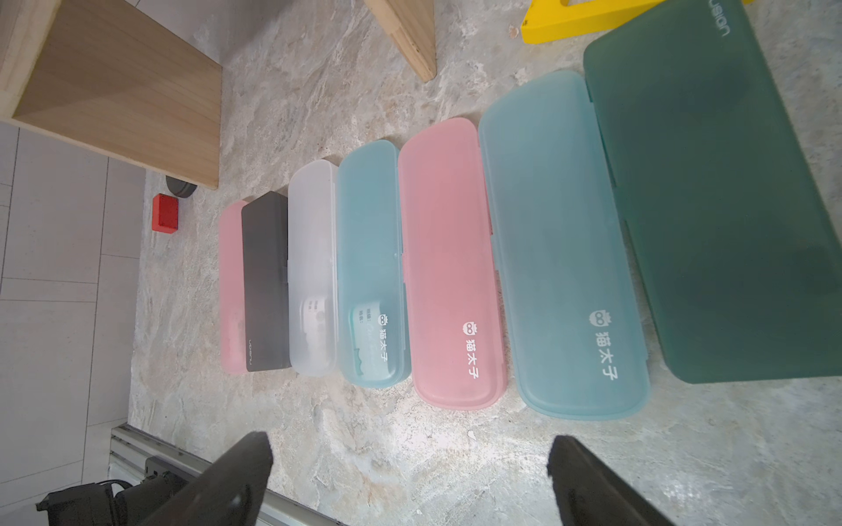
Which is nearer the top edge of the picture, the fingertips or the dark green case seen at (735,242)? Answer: the dark green case seen at (735,242)
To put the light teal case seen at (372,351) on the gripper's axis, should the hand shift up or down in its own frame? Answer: down
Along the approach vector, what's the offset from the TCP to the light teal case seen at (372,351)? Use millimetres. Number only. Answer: 153
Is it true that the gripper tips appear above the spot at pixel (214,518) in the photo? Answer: yes
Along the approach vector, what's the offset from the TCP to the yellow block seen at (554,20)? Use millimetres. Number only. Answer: 204
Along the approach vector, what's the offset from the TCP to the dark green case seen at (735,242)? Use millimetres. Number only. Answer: 82
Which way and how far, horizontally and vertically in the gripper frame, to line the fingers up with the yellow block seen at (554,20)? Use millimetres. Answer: right by 102, up by 147
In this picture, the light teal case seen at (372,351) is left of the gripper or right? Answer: left
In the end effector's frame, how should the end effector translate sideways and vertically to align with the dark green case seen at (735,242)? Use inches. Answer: right by 6.5, up by 1.4
